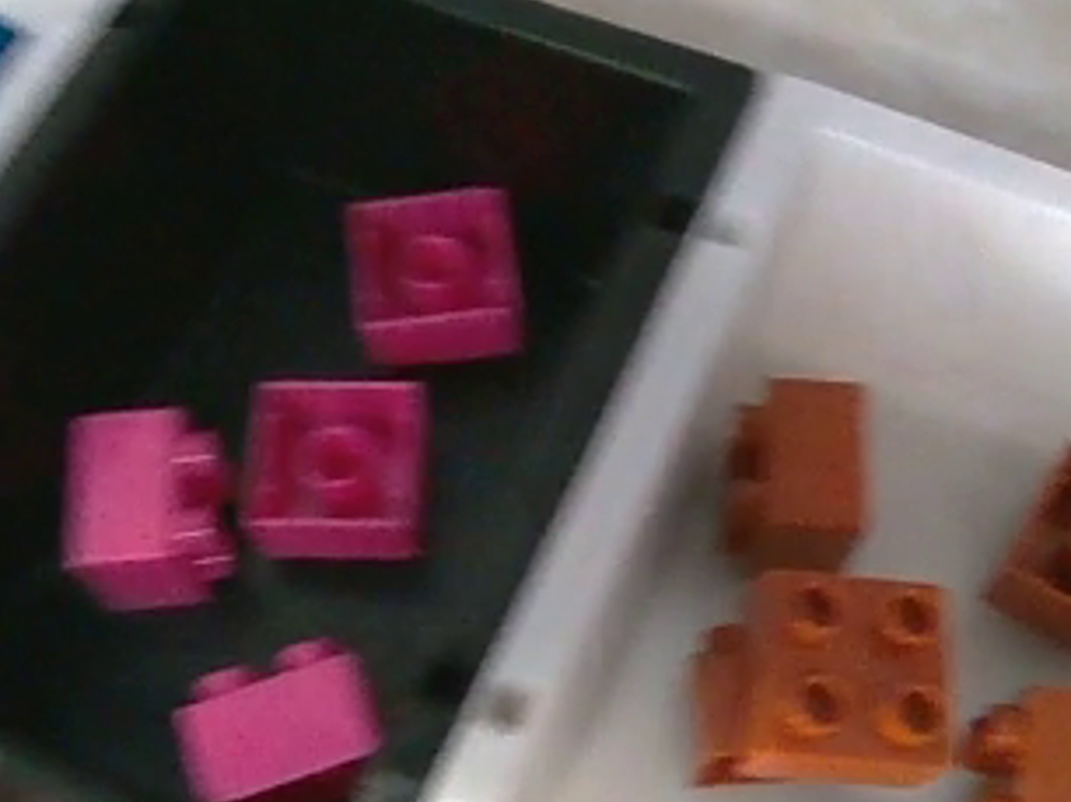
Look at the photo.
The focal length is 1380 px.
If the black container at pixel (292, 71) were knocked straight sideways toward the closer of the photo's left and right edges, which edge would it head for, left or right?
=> left
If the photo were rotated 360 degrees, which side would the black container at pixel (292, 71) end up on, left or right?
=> left
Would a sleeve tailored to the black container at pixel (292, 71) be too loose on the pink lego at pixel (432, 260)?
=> yes
